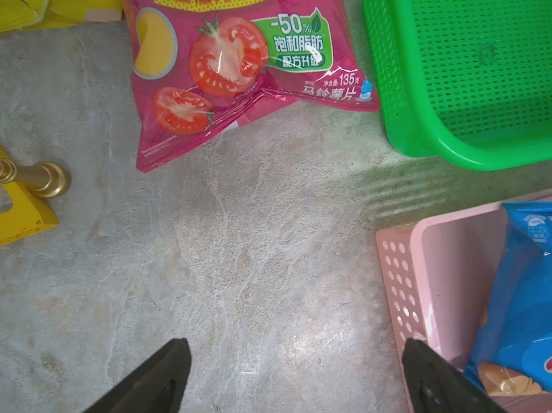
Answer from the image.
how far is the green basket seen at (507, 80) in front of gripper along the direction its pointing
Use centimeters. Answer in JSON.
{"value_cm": 27.5}
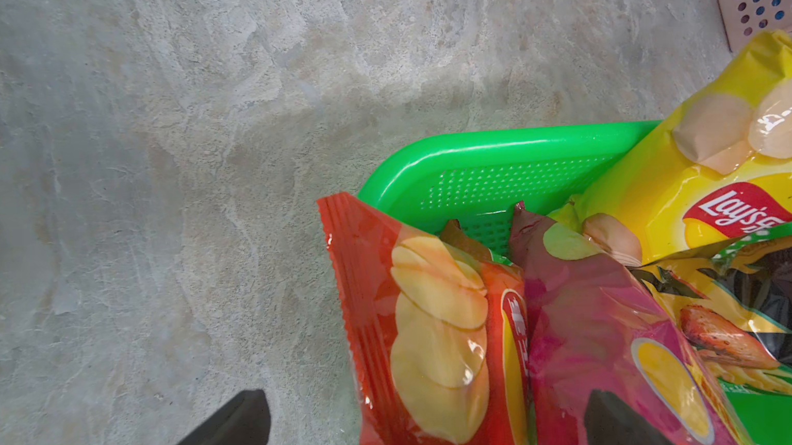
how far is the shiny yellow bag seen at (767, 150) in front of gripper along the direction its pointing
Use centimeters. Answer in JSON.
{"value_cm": 11.9}
